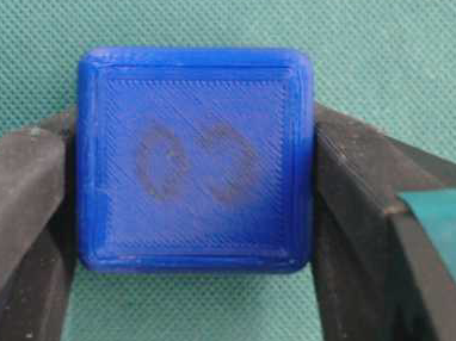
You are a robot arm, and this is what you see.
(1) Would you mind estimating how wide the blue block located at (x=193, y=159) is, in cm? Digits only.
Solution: 4
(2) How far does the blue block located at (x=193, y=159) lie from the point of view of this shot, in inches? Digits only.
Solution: 5
